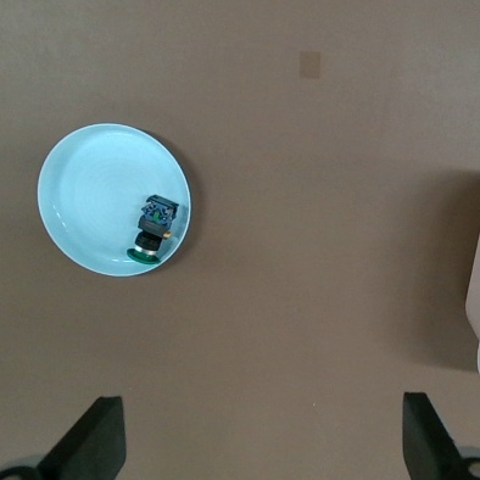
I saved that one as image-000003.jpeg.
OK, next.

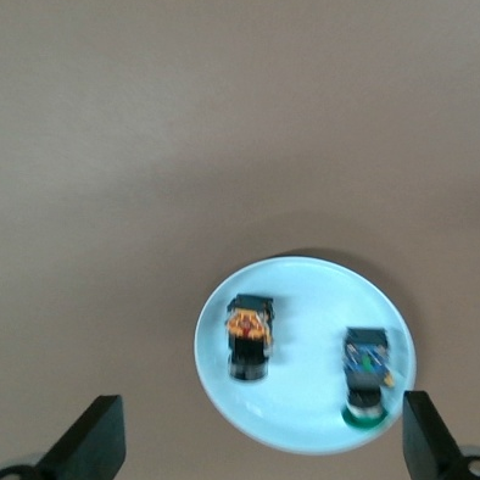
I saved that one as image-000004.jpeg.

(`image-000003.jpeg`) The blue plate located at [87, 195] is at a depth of 56.7 cm.
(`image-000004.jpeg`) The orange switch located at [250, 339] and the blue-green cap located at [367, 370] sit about 9.9 cm from each other.
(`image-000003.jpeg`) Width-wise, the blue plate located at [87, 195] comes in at 18.0 cm.
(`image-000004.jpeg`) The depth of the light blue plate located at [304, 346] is 41.7 cm.
